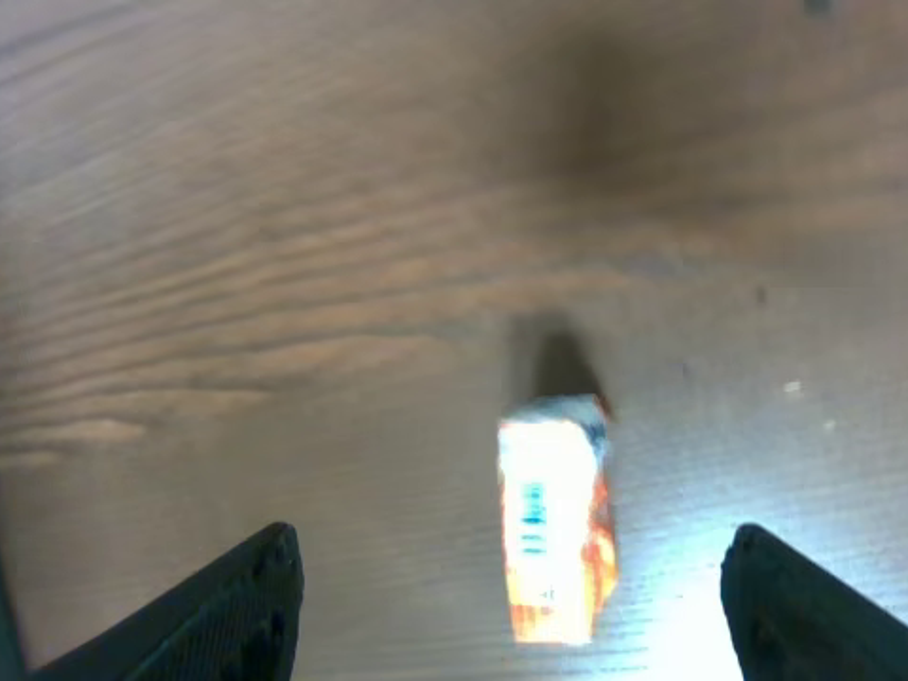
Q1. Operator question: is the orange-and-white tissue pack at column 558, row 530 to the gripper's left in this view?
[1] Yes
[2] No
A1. [2]

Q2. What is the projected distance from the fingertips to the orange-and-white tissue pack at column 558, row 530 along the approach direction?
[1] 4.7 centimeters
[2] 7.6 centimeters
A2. [2]

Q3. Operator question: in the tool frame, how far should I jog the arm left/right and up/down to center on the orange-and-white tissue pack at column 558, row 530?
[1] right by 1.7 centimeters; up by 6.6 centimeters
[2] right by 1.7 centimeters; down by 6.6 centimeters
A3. [2]

